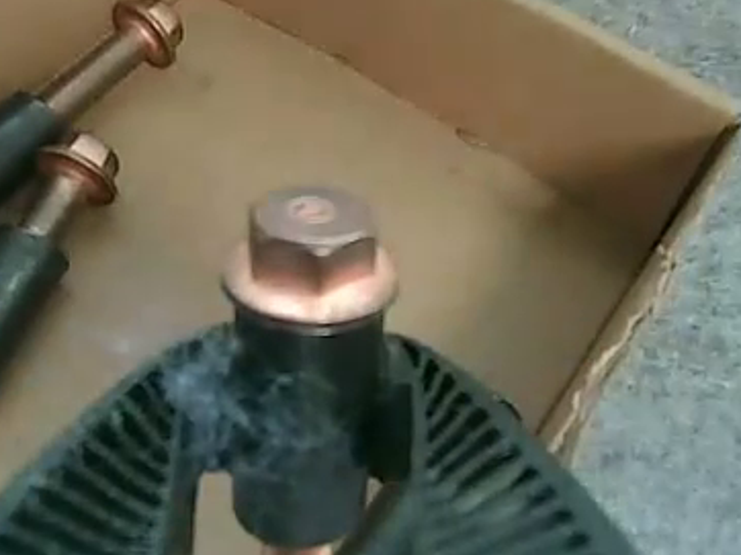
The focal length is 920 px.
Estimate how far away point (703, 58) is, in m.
0.27
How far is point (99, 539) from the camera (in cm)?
8.7
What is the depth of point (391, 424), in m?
0.11
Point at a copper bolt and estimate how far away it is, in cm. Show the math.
Location: (314, 265)
Edges: (310, 189), (310, 324)
Size in pixels = 324 - 189 = 135 px
True size ≈ 1.5 cm
Distance from the camera = focal length × true size / size in pixels = 920 × 1.5 / 135 = 10.2 cm
